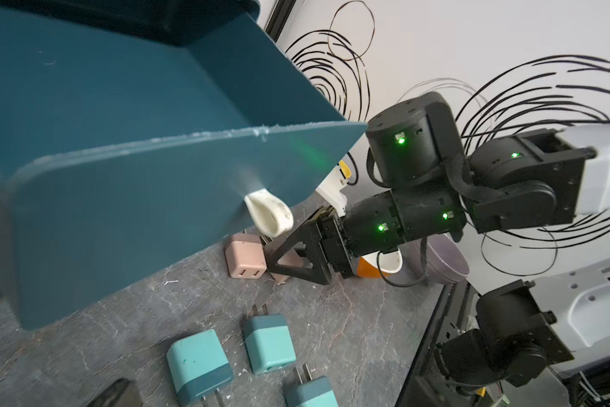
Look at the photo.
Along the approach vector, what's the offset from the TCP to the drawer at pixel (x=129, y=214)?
0.011 meters.
